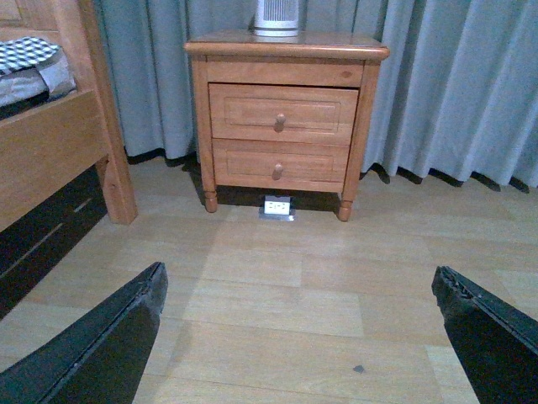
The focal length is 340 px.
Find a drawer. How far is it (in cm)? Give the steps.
Pixel: (247, 113)
Edge pixels: (211, 110), (354, 117)
Size in the image = √((354 - 211)² + (117 - 110)²) = 143 px
Physical size ≈ 36.7 cm
Distance from the camera = focal length · physical size / size in the image = 340 · 36.7 / 143 = 87.3 cm
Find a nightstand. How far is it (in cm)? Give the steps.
Pixel: (284, 103)
Edge pixels: (197, 117), (367, 128)
Size in the image = √((367 - 197)² + (128 - 117)²) = 170 px
Physical size ≈ 44.3 cm
Distance from the camera = focal length · physical size / size in the image = 340 · 44.3 / 170 = 88.6 cm
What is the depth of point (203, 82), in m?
0.840
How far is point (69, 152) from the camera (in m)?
0.719
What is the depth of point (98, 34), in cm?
76.3
